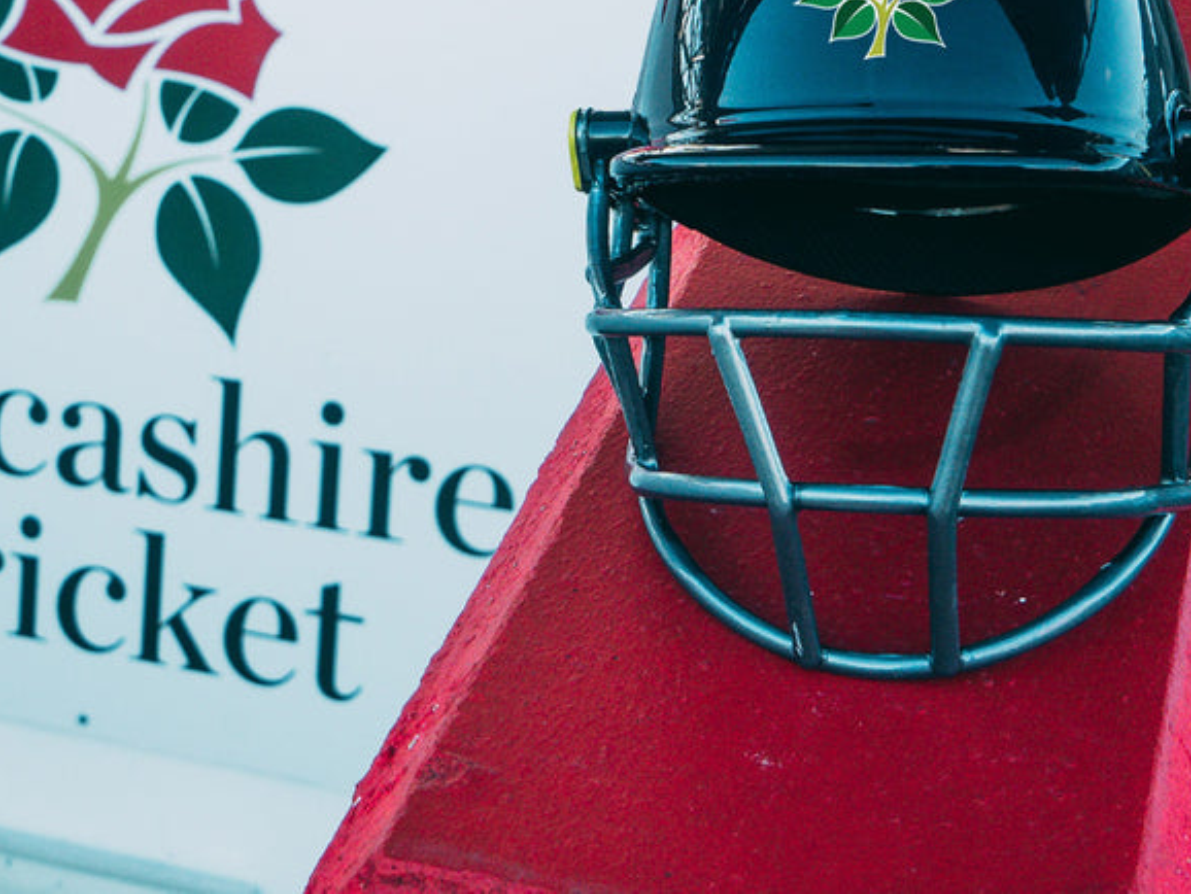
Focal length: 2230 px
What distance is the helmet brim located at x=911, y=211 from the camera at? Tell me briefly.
17.6 in, roughly.
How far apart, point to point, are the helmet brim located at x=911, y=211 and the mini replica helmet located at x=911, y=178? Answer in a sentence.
I get 1.6 in.
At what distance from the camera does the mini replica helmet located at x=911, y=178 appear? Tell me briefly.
16.0 in or so.
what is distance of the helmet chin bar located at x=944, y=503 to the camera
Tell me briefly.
Somewhere near 15.5 in.
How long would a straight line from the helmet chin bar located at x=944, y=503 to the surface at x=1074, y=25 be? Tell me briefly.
About 3.8 in apart.
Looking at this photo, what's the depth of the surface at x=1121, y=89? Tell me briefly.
Close to 16.7 in.
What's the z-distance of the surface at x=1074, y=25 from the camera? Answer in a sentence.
It's roughly 16.6 in from the lens.
